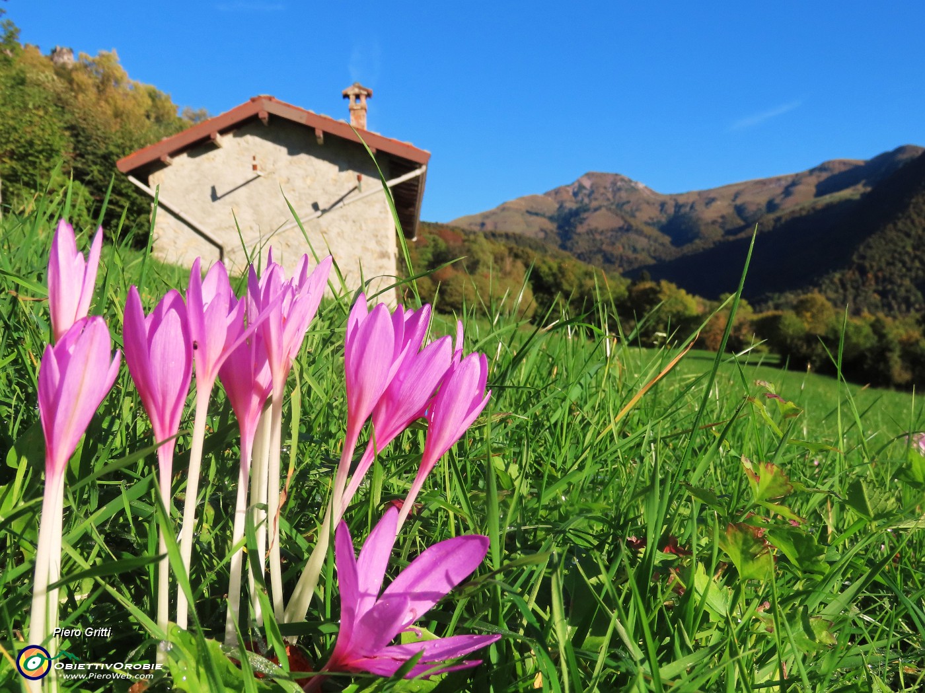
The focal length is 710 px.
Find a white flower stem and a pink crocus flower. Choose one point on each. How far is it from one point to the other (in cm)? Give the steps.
White flower stem: pixel (191, 497), depth: about 30.0 cm
Pink crocus flower: pixel (281, 353), depth: about 32.8 cm
Offset in the image plane: about 6.8 cm
Depth offset = 32.8 - 30.0 = 2.8 cm
Total distance = sqrt(offset in the image plane^2 + depth offset^2) = sqrt(6.8^2 + 2.8^2) = 7.4 cm
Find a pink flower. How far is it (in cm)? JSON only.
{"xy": [159, 364], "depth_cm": 28.7}
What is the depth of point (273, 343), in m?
0.323
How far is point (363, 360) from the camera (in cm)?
31.4
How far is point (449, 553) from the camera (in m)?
0.283
